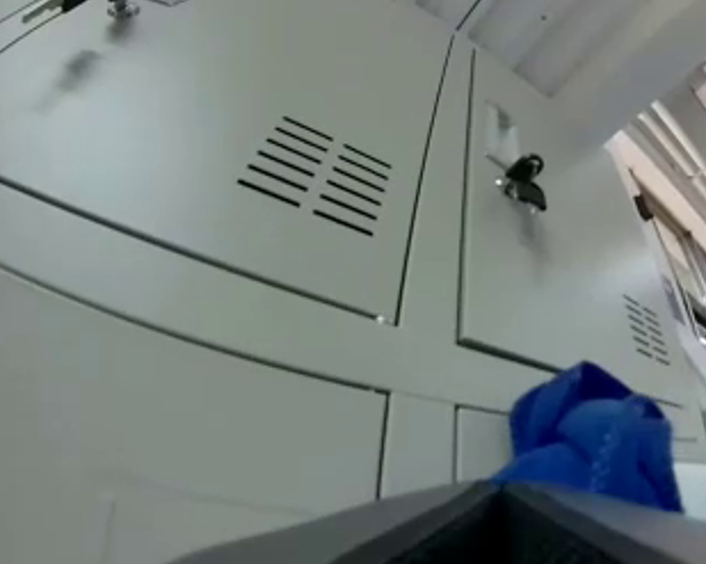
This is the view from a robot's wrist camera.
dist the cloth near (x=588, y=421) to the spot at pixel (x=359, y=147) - 18.2 centimetres
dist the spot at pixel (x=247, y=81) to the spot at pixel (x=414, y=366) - 18.2 centimetres
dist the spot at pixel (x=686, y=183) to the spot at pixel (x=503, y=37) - 413.4 centimetres
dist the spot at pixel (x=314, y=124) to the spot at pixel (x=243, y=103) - 3.9 centimetres
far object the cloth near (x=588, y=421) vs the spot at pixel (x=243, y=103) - The spot at pixel (x=243, y=103)
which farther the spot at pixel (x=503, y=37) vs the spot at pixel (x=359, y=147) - The spot at pixel (x=503, y=37)
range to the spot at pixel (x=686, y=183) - 303.8 centimetres
